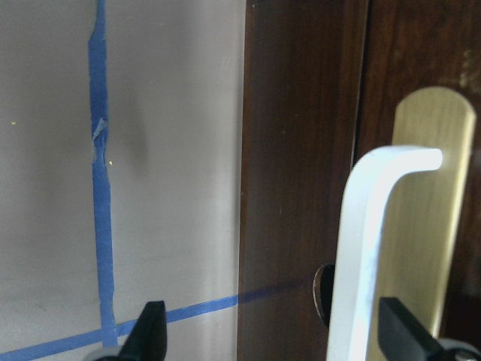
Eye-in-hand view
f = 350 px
**Question:** how far left or right do the fingers have to go to be in line with the curved silvery handle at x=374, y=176
**Answer:** 3.1 cm right

**Question:** How far off is the curved silvery handle from whoever took this picture?
**Answer:** 11.3 cm

